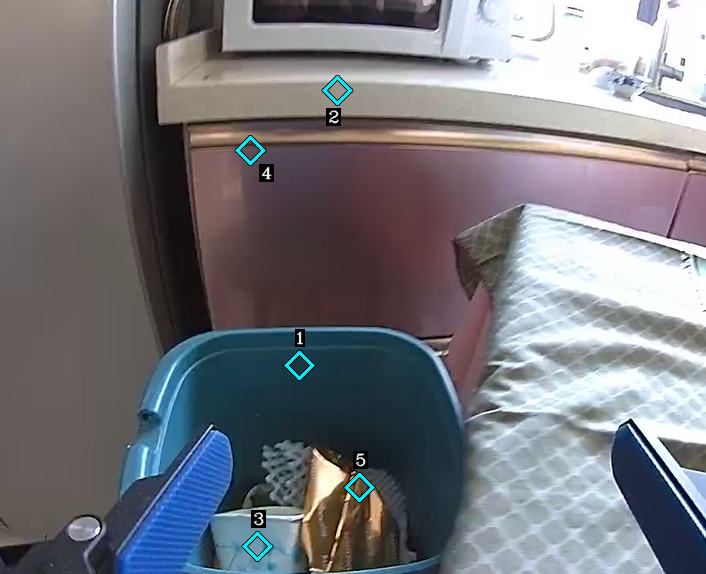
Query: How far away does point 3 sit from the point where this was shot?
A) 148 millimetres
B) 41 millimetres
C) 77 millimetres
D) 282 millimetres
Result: D
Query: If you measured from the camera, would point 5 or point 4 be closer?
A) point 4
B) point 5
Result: B
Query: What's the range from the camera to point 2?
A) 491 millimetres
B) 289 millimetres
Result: A
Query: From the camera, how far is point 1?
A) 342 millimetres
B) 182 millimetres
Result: A
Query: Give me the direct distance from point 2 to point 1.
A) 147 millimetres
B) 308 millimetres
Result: B
